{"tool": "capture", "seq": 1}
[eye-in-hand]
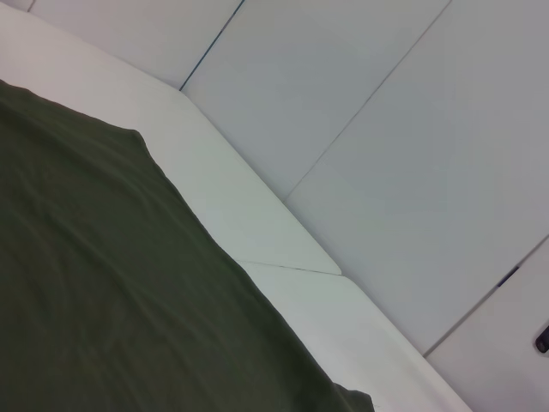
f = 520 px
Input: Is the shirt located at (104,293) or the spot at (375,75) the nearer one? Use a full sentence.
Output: Measured from the camera, the closer of the shirt located at (104,293) and the spot at (375,75) is the shirt located at (104,293).
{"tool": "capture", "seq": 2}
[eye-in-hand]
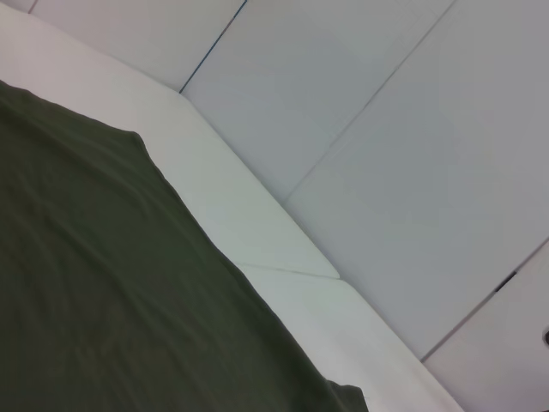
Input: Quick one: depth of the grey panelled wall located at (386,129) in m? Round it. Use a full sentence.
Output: By my estimate, the grey panelled wall located at (386,129) is 0.92 metres from the camera.
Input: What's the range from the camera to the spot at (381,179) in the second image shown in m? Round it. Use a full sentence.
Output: From where the picture was taken, the spot at (381,179) in the second image shown is about 0.91 metres away.
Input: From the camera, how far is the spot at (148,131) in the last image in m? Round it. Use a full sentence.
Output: The estimated depth of the spot at (148,131) in the last image from the camera is 0.81 metres.
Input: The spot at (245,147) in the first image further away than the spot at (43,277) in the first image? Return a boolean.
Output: true
